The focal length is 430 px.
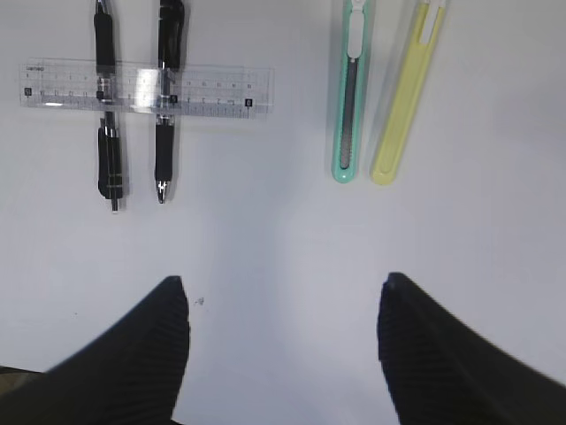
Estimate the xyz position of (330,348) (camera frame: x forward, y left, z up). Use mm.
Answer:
(312, -33, -109)

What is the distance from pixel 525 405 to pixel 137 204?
0.28m

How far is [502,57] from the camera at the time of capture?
0.28 meters

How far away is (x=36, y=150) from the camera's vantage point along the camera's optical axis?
0.31 meters

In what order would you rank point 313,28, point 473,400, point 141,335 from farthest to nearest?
point 313,28, point 141,335, point 473,400

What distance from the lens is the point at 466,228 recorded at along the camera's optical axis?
29.5cm

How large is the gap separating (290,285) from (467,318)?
0.12m

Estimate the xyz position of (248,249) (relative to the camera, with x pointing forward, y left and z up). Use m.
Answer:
(0.308, 0.025, -0.038)

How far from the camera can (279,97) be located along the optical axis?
29.5 cm

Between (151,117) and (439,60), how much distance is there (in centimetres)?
19.7

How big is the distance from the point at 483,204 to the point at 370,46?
5.06 inches

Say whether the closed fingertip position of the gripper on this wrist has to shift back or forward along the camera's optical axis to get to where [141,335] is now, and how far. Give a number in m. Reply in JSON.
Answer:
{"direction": "back", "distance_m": 0.035}

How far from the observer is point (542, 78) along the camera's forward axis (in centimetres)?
28.0

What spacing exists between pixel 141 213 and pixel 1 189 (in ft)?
0.34

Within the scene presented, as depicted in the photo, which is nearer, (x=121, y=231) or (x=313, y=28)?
(x=313, y=28)

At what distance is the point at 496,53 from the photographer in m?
0.28

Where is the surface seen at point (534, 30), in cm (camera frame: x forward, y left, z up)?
(27.7, -15.8, 10.5)

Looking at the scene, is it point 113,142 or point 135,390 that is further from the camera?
point 113,142

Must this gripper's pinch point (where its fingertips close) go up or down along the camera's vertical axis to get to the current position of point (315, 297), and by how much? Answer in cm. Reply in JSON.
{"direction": "down", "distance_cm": 4.6}

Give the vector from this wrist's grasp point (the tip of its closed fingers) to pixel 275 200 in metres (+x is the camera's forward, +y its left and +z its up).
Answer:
(0.182, 0.005, 0.022)

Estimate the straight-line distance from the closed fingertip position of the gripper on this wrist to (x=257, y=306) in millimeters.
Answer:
200

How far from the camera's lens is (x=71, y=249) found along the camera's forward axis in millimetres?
318

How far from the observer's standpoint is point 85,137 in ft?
1.01

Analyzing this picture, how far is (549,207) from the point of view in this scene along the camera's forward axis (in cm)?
28.9

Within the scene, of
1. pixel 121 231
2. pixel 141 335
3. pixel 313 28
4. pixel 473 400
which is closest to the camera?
pixel 473 400

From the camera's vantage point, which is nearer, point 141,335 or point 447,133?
point 141,335
